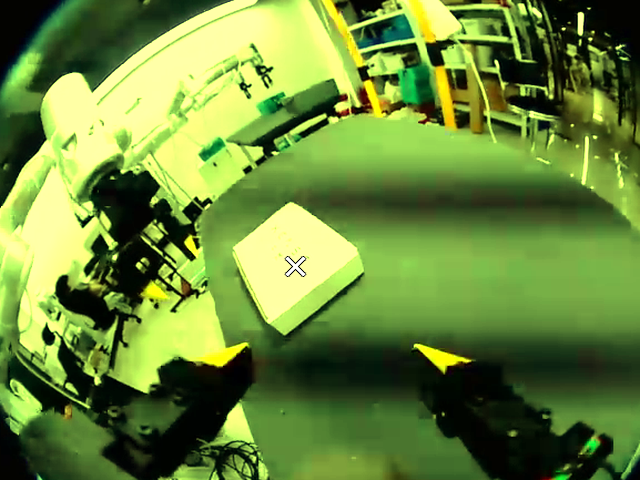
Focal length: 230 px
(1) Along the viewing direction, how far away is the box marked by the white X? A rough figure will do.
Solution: 317mm
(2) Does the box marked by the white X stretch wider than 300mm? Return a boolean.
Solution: False
